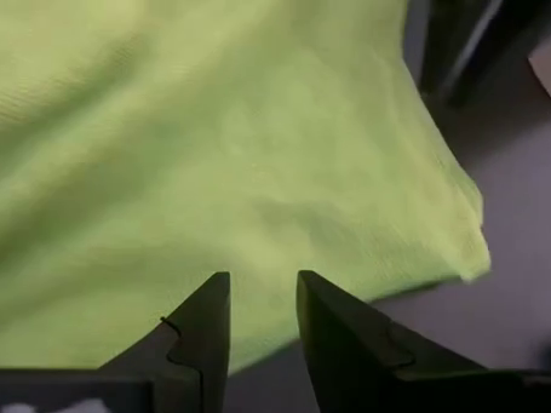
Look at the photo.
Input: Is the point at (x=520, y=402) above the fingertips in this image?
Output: No.
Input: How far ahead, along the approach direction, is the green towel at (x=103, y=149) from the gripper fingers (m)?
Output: The green towel at (x=103, y=149): 0.046 m.
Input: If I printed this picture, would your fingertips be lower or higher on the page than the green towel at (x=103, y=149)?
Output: In the picture, the fingertips appear lower than the green towel at (x=103, y=149).
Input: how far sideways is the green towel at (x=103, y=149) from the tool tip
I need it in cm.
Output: It comes to 5.4 cm left.
